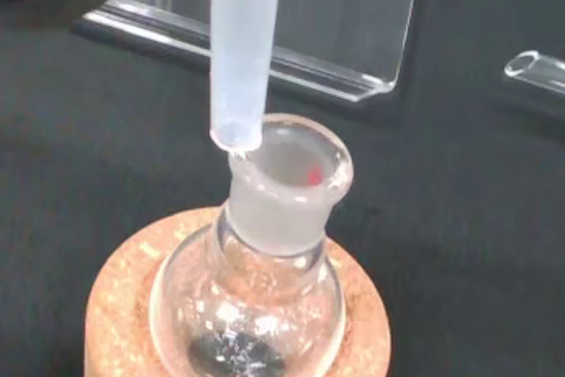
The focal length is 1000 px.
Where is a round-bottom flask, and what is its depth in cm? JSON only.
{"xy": [246, 299], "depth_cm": 23.5}
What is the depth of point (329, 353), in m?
0.251
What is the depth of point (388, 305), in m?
0.310
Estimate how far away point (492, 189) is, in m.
0.350
